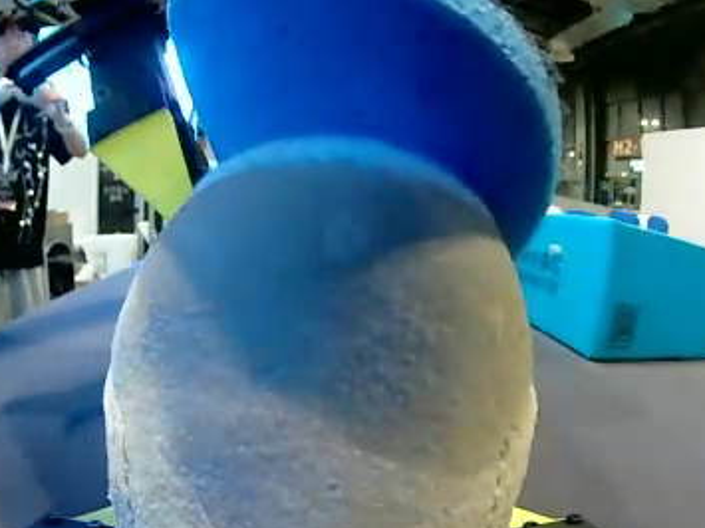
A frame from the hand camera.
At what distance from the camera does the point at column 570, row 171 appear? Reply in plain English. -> The point at column 570, row 171 is at a depth of 611.1cm.
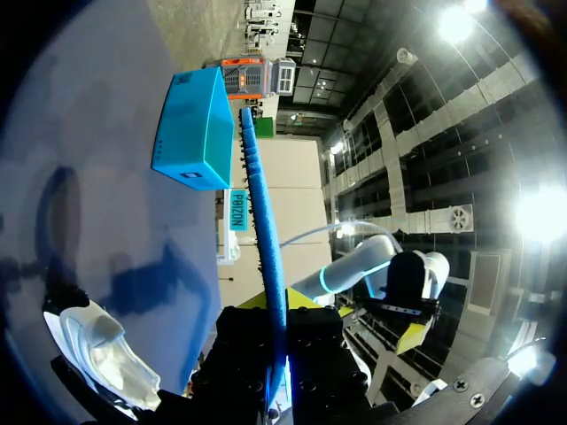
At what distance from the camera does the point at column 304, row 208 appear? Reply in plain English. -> The point at column 304, row 208 is at a depth of 250.5cm.
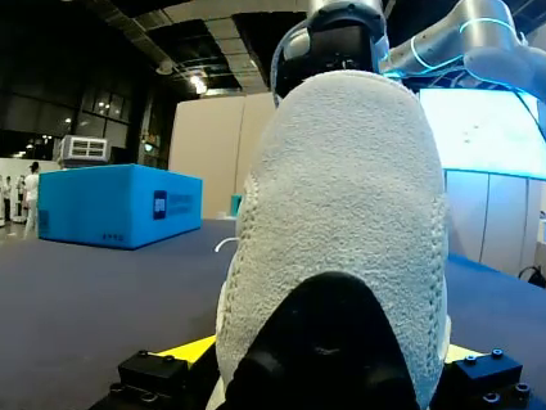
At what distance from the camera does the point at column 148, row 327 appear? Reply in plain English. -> The point at column 148, row 327 is at a depth of 16.7cm.
